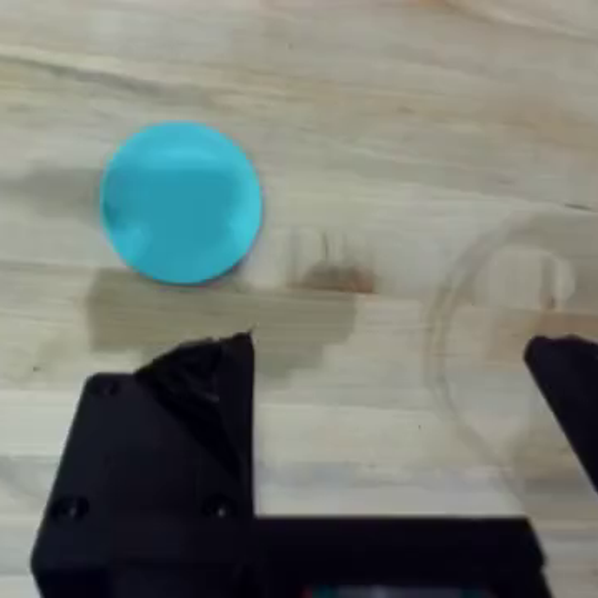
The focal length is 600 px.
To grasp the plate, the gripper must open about one hundred sixteen millimetres.
